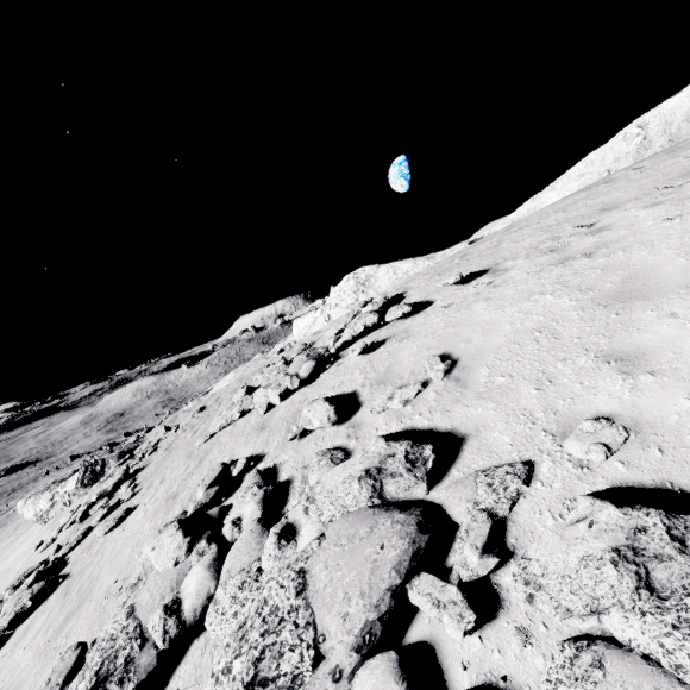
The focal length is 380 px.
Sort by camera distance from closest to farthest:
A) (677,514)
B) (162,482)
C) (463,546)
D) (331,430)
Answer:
(677,514) → (463,546) → (331,430) → (162,482)

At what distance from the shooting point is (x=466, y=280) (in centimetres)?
988

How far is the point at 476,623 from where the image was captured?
3358 mm

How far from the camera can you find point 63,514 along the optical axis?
78.3ft

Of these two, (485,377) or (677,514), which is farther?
(485,377)

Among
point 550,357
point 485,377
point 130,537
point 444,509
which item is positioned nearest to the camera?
point 444,509

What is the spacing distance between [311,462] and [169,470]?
808 centimetres

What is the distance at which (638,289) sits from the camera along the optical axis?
5.17 metres

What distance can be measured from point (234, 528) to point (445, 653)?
156 inches

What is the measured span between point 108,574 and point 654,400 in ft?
35.1

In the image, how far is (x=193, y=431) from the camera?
16519mm

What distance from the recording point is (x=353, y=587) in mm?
3878

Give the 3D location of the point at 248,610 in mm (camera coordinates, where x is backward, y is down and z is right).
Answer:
(-4460, 3090, -1134)

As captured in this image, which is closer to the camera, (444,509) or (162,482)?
(444,509)

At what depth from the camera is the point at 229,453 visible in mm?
10009

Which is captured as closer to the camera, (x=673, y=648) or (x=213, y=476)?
(x=673, y=648)

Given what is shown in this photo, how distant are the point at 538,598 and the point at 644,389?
8.02 feet

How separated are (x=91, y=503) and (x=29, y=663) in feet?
29.4

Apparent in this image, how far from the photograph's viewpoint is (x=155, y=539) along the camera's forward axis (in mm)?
7211

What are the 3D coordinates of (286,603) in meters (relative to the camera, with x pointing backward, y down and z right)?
(-4.10, 2.75, -0.63)

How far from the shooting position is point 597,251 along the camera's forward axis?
265 inches

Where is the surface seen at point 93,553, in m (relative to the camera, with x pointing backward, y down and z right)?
(-10.25, 5.67, -6.85)

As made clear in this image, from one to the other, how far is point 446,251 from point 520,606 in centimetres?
1570
